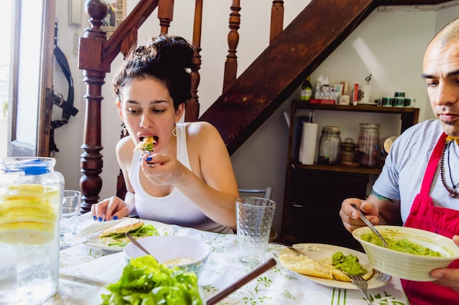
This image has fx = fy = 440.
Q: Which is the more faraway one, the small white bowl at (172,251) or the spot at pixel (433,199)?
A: The spot at pixel (433,199).
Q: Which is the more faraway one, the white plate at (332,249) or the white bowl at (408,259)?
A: The white plate.
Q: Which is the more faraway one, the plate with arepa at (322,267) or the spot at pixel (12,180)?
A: The plate with arepa at (322,267).
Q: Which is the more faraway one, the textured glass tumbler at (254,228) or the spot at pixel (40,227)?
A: The textured glass tumbler at (254,228).
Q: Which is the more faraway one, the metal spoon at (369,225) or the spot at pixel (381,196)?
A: The spot at pixel (381,196).
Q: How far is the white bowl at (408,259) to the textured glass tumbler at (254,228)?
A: Approximately 29.3 cm.
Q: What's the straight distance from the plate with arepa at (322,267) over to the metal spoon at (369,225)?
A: Approximately 17.2 cm.
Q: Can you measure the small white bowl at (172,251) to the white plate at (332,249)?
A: Approximately 36.4 cm.
